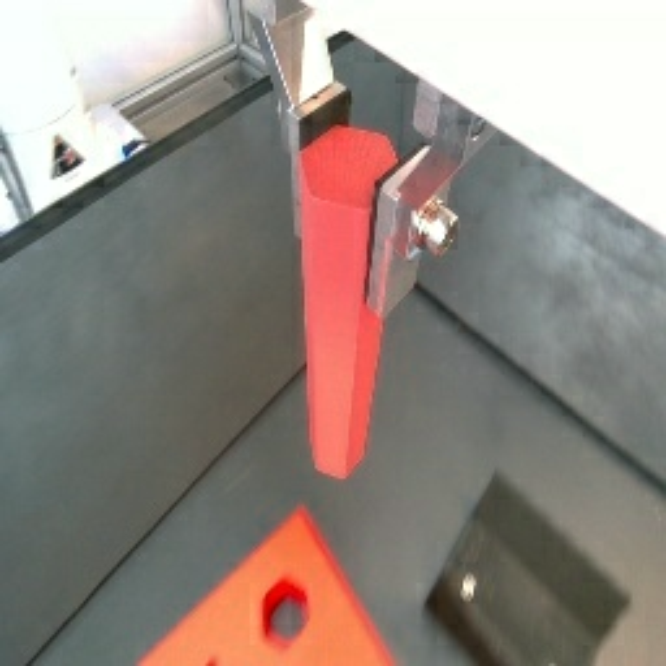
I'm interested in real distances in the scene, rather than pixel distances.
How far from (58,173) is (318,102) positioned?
44.7cm

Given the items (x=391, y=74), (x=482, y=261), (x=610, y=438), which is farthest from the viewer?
(x=391, y=74)

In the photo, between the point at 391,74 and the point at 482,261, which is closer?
the point at 482,261

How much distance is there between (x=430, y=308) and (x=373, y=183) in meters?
0.396

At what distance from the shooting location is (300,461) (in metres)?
0.407

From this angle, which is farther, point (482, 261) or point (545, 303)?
point (482, 261)

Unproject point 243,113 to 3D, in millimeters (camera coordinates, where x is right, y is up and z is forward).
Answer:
(-84, 171, 414)

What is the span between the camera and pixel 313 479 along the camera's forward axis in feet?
1.307

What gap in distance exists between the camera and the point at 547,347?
438 millimetres

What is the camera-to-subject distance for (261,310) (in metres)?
0.425

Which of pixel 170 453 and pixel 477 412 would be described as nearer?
pixel 170 453

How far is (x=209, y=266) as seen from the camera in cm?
39.5

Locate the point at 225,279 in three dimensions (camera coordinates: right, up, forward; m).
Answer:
(-0.099, 0.042, 0.404)

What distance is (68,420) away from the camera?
33.1 cm

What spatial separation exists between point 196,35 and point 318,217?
34.35 inches

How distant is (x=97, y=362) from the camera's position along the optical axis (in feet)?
1.124

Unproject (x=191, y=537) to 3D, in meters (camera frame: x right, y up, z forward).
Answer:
(-0.123, -0.138, 0.371)

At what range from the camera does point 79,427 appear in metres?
0.336

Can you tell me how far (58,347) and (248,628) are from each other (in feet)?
0.734

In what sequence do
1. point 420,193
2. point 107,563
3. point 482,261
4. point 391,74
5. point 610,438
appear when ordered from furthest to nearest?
point 391,74
point 482,261
point 610,438
point 107,563
point 420,193

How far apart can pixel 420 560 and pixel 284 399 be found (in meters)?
0.180

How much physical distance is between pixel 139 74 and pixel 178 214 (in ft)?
1.884

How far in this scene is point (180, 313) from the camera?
38.0cm
